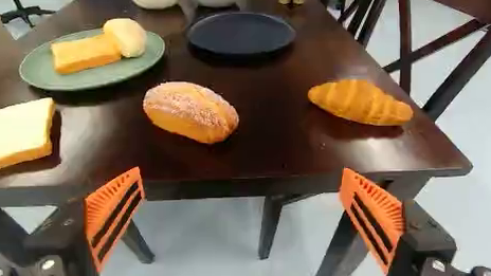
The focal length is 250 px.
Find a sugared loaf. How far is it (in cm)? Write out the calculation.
Pixel: (192, 112)
Edges: (145, 95), (237, 126)
Span in the image = √((237 - 145)² + (126 - 95)²) = 97 px
True span ≈ 12.4 cm
Depth = focal length × true span / span in the image = 250 × 12.4 / 97 = 32.0 cm
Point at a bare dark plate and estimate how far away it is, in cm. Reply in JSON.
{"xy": [241, 32], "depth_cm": 60.5}
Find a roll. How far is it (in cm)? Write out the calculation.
Pixel: (125, 36)
Edges: (115, 19), (142, 53)
Span in the image = √((142 - 115)² + (53 - 19)²) = 43 px
True span ≈ 8.2 cm
Depth = focal length × true span / span in the image = 250 × 8.2 / 43 = 47.7 cm
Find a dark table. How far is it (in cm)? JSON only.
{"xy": [273, 104], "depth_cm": 39.7}
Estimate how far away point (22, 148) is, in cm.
29.0
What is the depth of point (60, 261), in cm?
10.4
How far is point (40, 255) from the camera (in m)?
0.10
